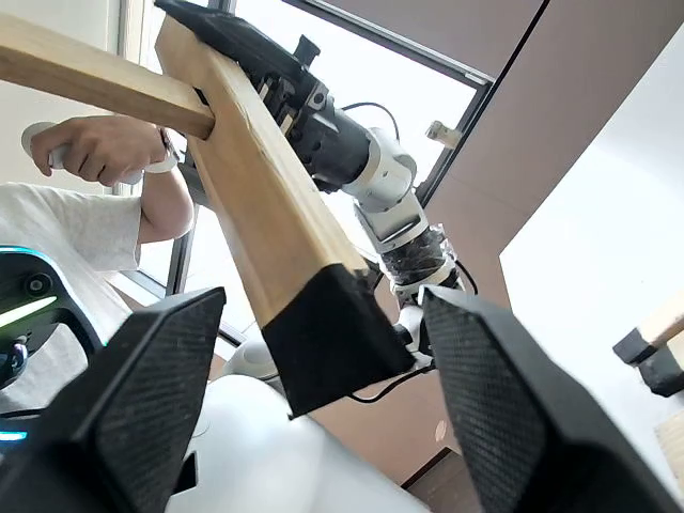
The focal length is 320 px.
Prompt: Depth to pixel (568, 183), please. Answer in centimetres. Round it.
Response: 65 centimetres.

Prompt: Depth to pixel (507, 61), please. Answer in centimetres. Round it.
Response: 113 centimetres.

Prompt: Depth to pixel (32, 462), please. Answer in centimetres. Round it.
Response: 5 centimetres.

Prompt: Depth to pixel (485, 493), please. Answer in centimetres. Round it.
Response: 7 centimetres.

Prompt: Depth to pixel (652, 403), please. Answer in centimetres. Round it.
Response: 26 centimetres.

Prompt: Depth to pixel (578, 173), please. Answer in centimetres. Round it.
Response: 62 centimetres.

